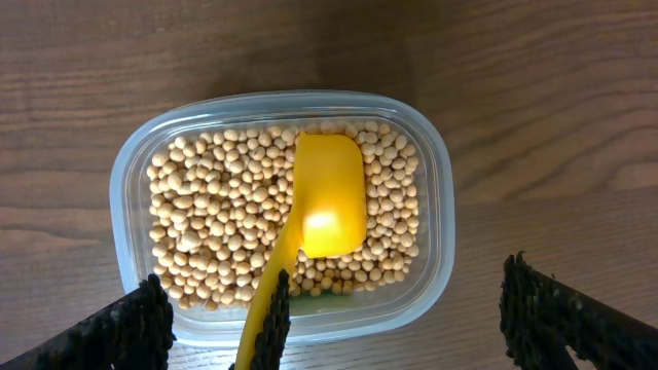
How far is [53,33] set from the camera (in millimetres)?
207

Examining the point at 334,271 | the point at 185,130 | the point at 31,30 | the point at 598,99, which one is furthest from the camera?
the point at 598,99

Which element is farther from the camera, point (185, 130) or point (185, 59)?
point (185, 59)

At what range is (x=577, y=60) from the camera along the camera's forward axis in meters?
0.229

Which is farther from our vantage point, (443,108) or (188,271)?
(443,108)

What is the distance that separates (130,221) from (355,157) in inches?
4.33

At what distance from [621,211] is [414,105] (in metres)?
0.173

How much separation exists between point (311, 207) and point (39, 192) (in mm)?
192

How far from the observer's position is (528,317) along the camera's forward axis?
78 millimetres

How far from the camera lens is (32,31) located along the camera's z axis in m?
0.206

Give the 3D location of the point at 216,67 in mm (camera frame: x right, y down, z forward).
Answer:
(-71, -75, 215)

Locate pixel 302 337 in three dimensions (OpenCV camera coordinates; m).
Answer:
(-0.012, 0.077, 0.166)

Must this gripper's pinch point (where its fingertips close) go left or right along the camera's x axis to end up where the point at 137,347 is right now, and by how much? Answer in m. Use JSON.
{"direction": "left", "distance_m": 0.048}

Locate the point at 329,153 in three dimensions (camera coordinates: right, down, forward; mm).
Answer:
(2, -14, 158)

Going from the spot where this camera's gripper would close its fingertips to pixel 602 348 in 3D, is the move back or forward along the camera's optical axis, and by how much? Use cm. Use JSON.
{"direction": "back", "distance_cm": 3.4}

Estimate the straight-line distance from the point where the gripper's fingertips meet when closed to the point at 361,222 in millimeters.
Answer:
68

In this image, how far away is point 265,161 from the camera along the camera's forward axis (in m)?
0.169

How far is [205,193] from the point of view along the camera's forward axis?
0.535 feet

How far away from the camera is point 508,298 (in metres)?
0.088

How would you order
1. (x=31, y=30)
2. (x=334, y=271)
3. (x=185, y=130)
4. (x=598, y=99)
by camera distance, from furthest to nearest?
(x=598, y=99) → (x=31, y=30) → (x=334, y=271) → (x=185, y=130)

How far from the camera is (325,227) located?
153 mm

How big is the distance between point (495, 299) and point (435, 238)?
0.119 meters

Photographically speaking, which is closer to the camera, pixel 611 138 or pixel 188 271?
pixel 188 271

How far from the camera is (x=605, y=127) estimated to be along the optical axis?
234 millimetres

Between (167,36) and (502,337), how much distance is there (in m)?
0.315

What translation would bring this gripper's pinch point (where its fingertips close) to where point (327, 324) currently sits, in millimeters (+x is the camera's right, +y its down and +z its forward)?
(1, 36, 72)

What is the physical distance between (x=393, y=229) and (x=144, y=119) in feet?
0.563
